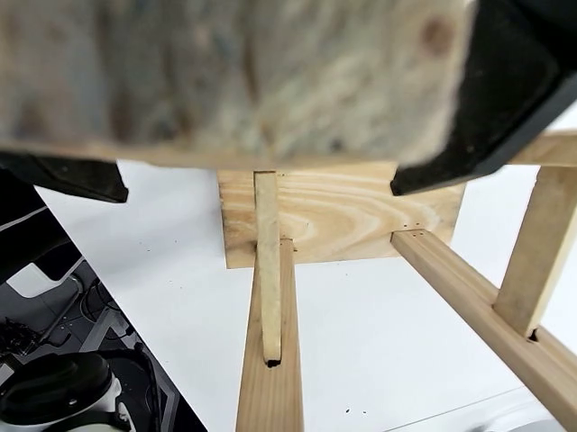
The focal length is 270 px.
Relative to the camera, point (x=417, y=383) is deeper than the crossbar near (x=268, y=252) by 25.6 cm.
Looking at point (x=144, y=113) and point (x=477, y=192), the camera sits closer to point (x=144, y=113).
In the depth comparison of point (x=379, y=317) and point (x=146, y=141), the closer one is point (x=146, y=141).
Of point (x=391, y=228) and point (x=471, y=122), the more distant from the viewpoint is point (x=391, y=228).
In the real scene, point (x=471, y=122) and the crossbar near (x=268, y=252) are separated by 6.8 cm, point to point.
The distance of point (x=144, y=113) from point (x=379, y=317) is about 32.8 cm.
